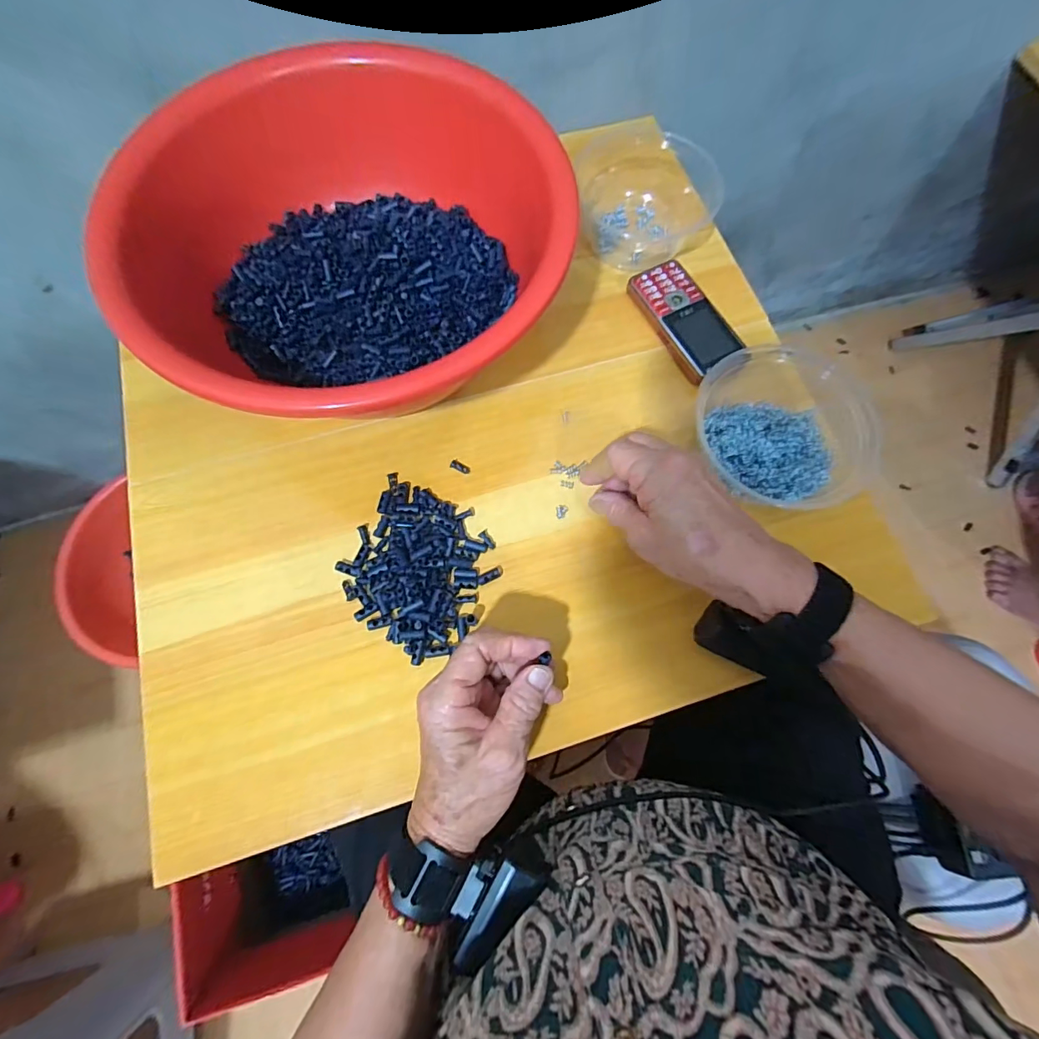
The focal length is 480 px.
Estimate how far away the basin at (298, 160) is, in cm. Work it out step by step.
Edges: (85, 228), (580, 228)
Actual size: about 41.7 cm
Size in the image = 580 - 85 = 495 px
Depth = focal length * actual size / size in the image = 480 * 41.7 / 495 = 40.4 cm
